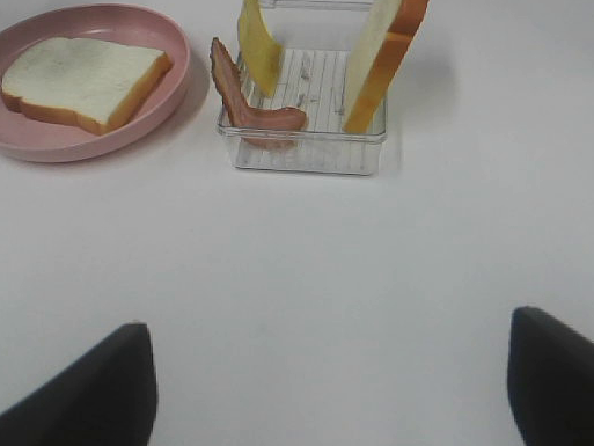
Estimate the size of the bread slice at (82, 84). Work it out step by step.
True size: about 12.7 cm
Opposite edges: (6, 71), (147, 95)
Size in pixels = sqrt((147 - 6)^2 + (95 - 71)^2) = 143 px
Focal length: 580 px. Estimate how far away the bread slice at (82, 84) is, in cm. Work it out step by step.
Depth = focal length * true size / size in pixels = 580 * 12.7 / 143 = 51.5 cm
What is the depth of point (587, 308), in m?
0.397
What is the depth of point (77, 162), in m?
0.490
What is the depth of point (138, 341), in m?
0.108
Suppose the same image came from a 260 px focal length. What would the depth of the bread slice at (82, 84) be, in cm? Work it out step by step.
Depth = focal length * true size / size in pixels = 260 * 12.7 / 143 = 23.1 cm
